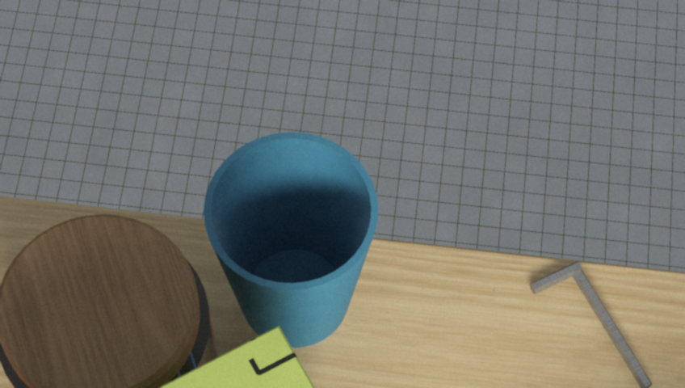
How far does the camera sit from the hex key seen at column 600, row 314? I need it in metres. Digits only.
0.75
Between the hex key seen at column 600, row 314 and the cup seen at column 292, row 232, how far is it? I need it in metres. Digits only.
0.15
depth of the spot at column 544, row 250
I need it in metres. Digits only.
1.68
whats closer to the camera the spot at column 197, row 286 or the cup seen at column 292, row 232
spot at column 197, row 286
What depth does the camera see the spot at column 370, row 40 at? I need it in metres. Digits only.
1.79
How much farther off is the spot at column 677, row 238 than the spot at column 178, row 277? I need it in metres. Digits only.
1.07
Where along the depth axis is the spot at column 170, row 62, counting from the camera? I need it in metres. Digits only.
1.77
